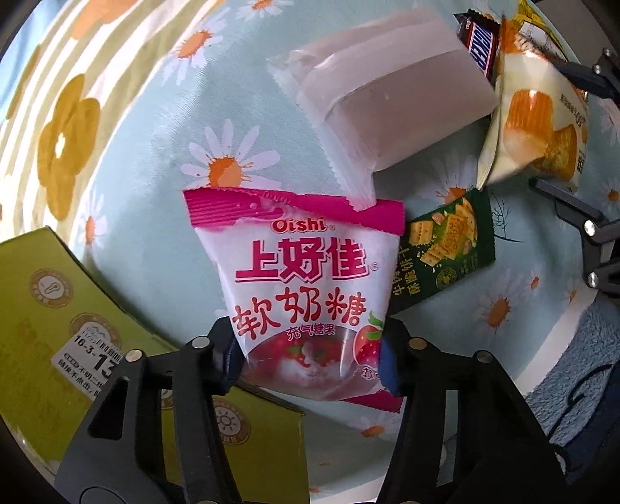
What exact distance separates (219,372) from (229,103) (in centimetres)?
11.8

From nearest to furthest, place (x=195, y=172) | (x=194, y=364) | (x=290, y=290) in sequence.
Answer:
(x=194, y=364) < (x=290, y=290) < (x=195, y=172)

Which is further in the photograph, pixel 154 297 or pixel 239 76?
pixel 154 297

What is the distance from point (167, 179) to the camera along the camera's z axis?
10.7 cm

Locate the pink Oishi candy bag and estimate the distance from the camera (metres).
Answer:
(306, 287), 0.086 metres

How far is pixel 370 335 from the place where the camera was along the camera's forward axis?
0.086 m

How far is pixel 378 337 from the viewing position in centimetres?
8.6

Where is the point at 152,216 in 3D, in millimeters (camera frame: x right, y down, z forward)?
(-87, -12, 110)

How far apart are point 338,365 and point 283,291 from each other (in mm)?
38

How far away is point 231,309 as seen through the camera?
0.081 meters

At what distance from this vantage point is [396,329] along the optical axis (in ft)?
0.290

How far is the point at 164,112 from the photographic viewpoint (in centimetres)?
10.2

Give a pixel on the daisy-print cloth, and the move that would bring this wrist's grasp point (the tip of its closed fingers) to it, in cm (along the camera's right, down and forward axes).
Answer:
(155, 194), offset (-8.4, -5.9, -2.2)

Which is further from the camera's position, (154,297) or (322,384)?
(154,297)

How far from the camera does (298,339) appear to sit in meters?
0.084

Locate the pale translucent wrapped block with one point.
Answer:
(395, 105)

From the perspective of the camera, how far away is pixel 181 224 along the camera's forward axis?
0.111 metres

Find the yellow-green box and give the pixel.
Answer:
[50,310]

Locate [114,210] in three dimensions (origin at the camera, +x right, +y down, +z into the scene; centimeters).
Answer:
(-12.4, -1.8, 11.1)

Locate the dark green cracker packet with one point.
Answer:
(446, 252)

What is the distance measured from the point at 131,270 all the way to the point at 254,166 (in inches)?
3.99

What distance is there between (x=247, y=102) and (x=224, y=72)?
0.026m
